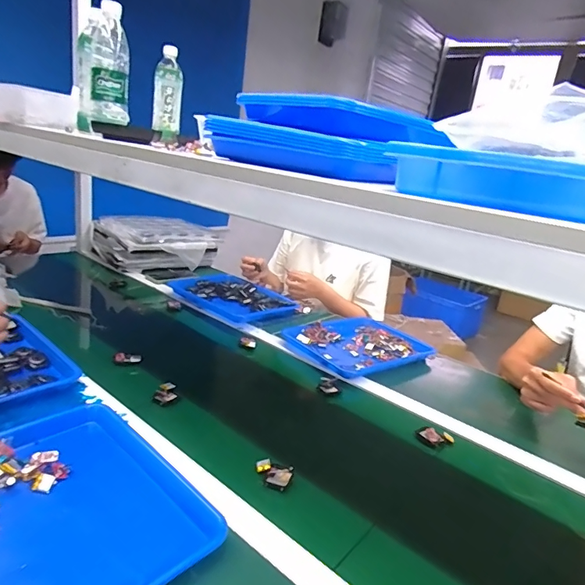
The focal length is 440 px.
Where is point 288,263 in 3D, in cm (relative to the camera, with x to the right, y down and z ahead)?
(-1.4, -9.5, 145.6)

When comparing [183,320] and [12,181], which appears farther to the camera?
[12,181]

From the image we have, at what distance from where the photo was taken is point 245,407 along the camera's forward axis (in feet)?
4.892

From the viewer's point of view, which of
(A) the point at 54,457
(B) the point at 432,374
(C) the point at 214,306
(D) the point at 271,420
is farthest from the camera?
(D) the point at 271,420

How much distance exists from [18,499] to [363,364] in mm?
645

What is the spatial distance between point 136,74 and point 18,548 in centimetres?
88.4

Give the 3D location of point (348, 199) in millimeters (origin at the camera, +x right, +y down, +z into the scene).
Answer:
(53, -87, 413)

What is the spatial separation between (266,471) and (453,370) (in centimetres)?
57.7

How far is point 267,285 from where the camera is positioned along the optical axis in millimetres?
1367

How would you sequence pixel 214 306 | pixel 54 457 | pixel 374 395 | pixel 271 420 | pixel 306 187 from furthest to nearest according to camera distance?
pixel 271 420 → pixel 214 306 → pixel 374 395 → pixel 54 457 → pixel 306 187

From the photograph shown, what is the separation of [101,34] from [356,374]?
77.4 centimetres

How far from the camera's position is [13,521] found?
0.492m

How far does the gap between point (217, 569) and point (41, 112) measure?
2.827ft

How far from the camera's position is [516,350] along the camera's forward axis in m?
1.050

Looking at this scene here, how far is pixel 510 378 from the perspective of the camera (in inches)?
40.45

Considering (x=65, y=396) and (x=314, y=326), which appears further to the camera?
(x=314, y=326)

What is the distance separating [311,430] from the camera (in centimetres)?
144.7

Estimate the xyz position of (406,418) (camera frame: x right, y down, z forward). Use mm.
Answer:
(209, 232, 813)

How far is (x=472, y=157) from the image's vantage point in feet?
1.191

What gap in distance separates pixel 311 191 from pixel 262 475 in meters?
0.404

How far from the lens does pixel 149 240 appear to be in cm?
134.1

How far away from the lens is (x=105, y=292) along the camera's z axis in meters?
1.391

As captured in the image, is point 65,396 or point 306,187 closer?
point 306,187
